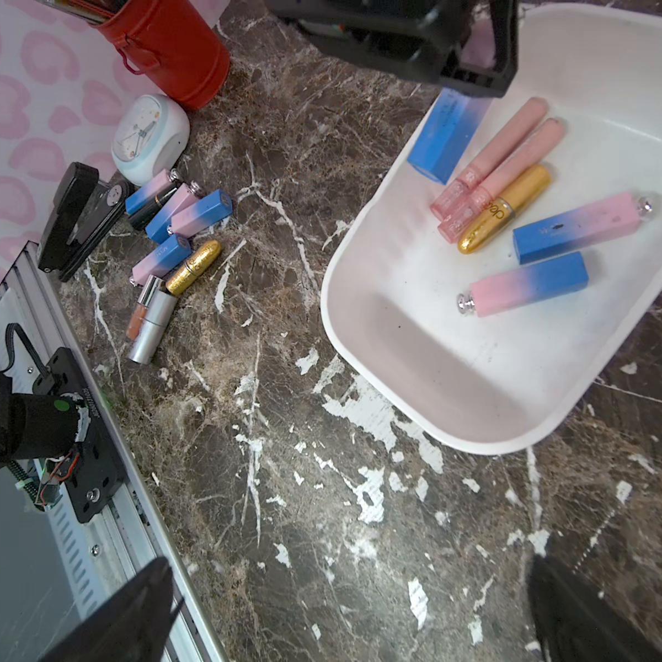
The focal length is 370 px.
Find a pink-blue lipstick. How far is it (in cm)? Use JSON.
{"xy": [443, 134], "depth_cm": 21.1}
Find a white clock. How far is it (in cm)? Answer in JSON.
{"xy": [148, 139], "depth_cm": 43.1}
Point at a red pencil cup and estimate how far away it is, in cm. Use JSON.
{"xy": [168, 51], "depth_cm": 40.2}
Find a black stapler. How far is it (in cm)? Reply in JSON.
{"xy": [76, 218], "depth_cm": 47.1}
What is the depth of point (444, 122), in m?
0.212
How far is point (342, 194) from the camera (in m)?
0.347
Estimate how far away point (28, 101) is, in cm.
47.9
